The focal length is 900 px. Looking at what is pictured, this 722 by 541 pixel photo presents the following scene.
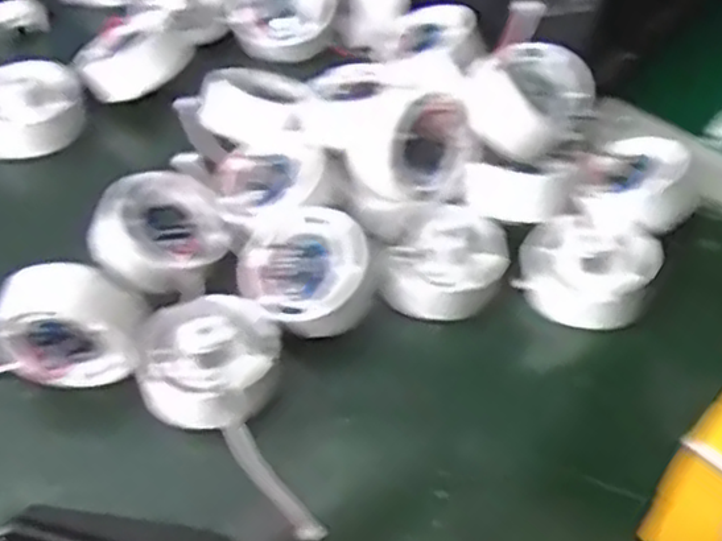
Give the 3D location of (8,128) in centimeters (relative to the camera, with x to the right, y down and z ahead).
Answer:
(-19.0, -7.7, 49.8)

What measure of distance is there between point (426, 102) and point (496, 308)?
10.3 centimetres

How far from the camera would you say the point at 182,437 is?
1.260 feet

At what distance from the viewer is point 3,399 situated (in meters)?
0.40

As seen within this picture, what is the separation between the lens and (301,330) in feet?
1.29

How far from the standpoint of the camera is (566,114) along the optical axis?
47.5cm

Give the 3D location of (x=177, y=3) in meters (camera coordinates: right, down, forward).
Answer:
(-0.113, -0.165, 0.560)

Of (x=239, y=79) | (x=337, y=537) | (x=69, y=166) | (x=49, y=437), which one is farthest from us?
(x=69, y=166)

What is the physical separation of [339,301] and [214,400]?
67mm

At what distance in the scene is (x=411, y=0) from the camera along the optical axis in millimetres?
531

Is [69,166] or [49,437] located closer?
[49,437]

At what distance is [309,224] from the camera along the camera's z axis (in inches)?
16.03

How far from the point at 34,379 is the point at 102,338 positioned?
51 millimetres

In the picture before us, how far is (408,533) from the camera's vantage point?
0.35m

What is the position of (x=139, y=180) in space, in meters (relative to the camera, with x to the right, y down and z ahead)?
(-0.101, -0.041, 0.416)

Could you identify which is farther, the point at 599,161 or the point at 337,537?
the point at 599,161

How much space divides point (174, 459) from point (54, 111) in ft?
0.75

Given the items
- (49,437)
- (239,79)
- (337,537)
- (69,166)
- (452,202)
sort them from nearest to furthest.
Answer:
1. (337,537)
2. (49,437)
3. (452,202)
4. (239,79)
5. (69,166)

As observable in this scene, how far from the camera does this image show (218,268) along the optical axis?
0.42 metres

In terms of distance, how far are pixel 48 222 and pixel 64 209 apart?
0.76 inches

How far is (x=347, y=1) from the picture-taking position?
54.3cm

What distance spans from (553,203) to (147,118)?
0.25 metres

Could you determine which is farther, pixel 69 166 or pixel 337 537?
pixel 69 166
